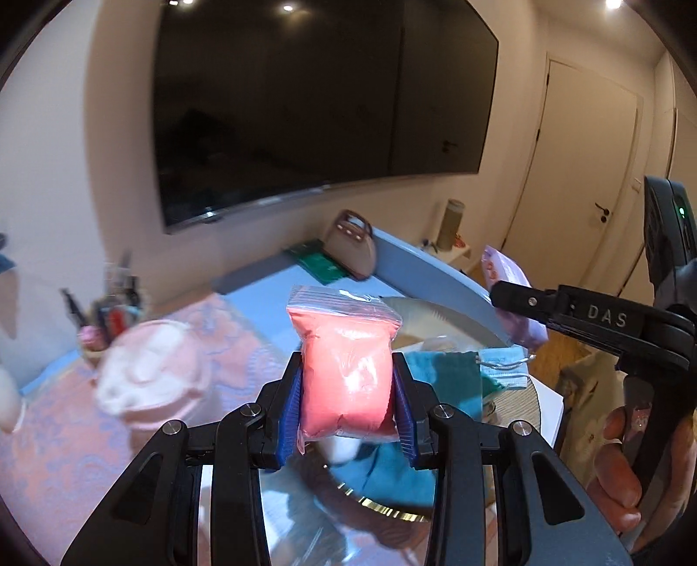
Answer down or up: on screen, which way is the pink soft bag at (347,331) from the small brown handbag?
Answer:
down
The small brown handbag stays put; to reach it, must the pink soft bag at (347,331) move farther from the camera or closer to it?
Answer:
farther
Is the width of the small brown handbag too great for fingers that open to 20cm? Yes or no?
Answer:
no
